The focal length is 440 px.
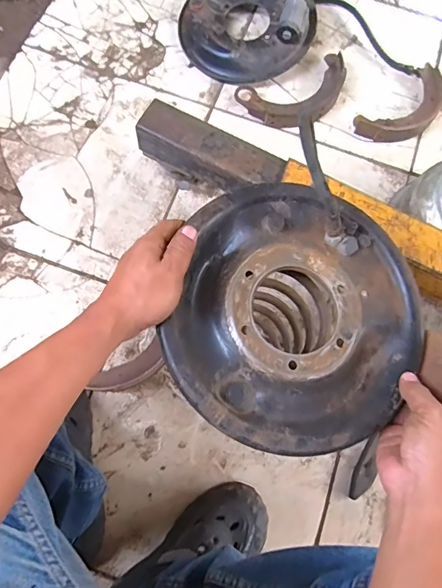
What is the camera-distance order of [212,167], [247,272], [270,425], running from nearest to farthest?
1. [270,425]
2. [247,272]
3. [212,167]

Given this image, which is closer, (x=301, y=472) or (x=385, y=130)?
(x=301, y=472)

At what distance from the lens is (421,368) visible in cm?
45.2

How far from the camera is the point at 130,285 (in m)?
0.382

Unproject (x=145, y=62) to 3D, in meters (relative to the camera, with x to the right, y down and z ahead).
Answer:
(-0.152, -0.466, 0.895)

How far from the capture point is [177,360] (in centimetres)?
40.2

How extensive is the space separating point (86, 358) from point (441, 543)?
0.982 feet

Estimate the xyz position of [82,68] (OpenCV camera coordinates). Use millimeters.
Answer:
(-277, -450, 888)

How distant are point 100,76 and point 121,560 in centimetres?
85.5

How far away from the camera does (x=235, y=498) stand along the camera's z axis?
2.072ft

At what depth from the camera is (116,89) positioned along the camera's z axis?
0.872 meters

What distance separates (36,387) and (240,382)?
190 millimetres

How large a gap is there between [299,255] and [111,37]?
71.8cm

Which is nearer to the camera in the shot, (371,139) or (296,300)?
(296,300)

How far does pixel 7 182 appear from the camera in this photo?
802 mm

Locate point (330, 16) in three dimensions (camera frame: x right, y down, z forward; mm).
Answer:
(230, -584, 936)

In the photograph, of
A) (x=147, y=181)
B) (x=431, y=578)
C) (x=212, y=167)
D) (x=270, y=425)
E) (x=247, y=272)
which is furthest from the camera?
(x=147, y=181)

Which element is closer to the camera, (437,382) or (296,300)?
(437,382)

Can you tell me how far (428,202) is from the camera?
0.703 m

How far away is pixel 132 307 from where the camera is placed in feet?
1.239

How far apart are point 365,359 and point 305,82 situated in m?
0.657

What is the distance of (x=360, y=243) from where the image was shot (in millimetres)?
476

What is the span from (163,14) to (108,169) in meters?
0.375
